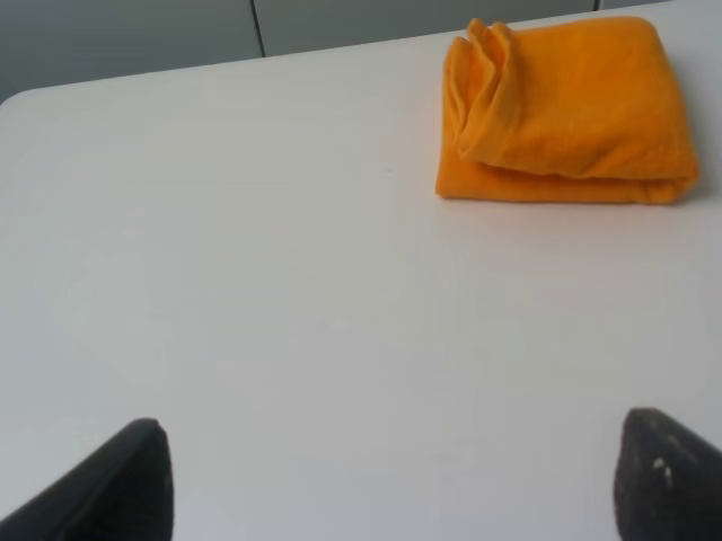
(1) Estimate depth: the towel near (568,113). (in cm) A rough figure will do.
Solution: Estimated at 47 cm.
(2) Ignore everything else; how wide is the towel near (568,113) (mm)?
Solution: Probably around 165 mm.
